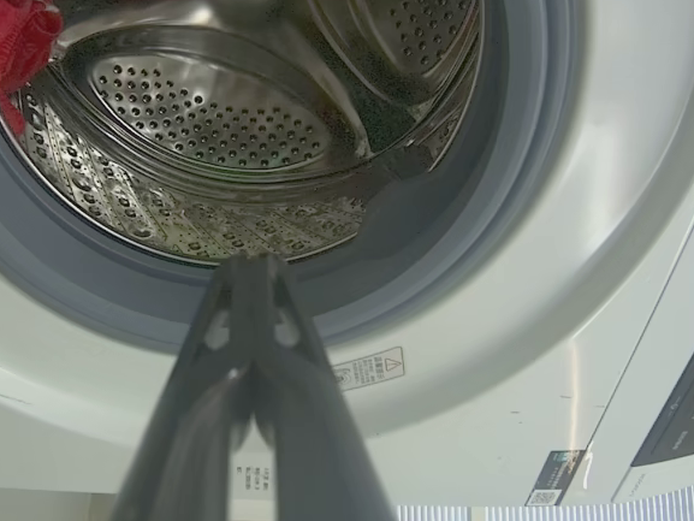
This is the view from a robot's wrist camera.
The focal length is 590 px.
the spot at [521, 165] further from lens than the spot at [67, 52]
no
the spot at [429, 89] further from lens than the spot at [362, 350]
yes
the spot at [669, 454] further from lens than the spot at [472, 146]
yes
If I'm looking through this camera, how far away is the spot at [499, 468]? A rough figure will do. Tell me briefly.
From the viewpoint of this photo, the spot at [499, 468] is 439 millimeters away.
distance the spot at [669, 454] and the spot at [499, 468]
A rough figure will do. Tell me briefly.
The straight-line distance between the spot at [669, 454] and the spot at [499, 468] is 125 millimeters.
